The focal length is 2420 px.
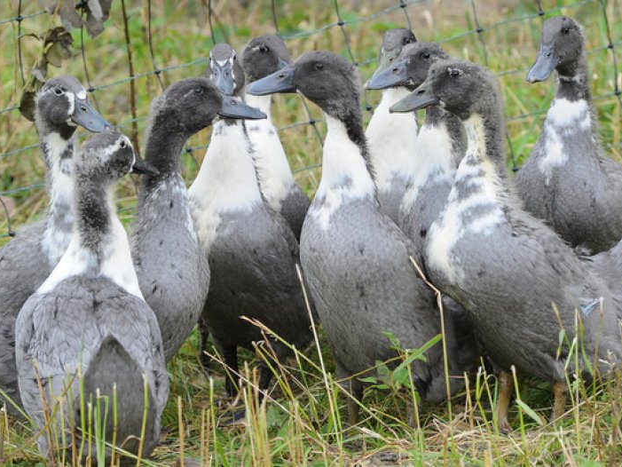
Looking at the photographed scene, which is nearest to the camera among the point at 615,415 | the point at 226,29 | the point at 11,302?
the point at 615,415

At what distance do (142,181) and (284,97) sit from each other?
6591 mm

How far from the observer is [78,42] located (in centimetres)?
1738

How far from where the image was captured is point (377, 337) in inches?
383

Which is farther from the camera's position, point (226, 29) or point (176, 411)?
point (226, 29)

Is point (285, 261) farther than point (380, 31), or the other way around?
point (380, 31)

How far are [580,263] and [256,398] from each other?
1.77 m

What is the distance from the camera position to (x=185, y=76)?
653 inches

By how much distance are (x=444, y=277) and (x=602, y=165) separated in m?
1.98

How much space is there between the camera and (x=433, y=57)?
11.2 meters

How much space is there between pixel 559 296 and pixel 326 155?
1.18 m

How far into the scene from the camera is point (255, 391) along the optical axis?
28.2 ft

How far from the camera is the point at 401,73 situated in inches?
434

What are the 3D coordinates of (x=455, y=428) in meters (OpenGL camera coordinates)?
(0.58, -0.78, -9.67)

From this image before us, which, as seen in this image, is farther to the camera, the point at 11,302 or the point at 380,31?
the point at 380,31

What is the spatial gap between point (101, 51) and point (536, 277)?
8.84 metres

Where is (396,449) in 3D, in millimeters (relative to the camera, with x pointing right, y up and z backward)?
(326, -827, -9265)

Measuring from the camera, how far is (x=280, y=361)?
1113 cm

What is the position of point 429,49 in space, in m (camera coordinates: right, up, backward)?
(0.55, 0.85, -11.22)

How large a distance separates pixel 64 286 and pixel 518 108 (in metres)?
6.82

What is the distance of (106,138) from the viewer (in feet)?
31.3

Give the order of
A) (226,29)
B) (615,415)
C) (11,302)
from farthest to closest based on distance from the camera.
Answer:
(226,29) → (11,302) → (615,415)

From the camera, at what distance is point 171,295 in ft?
31.9
